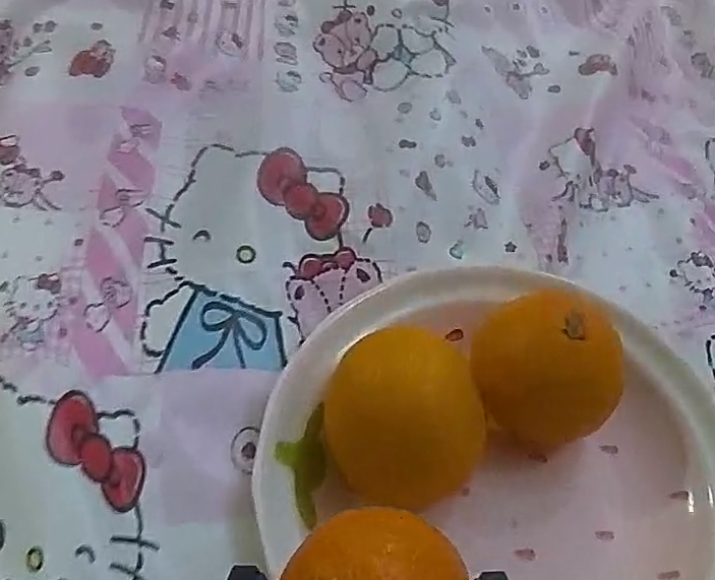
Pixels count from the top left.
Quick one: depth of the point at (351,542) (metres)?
0.104 metres
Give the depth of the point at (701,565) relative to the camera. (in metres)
0.204 metres
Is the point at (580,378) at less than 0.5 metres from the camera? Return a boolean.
True
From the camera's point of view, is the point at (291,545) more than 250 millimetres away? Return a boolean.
False
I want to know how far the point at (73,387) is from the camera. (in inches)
8.6 inches
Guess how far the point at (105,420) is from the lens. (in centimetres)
21.9 centimetres
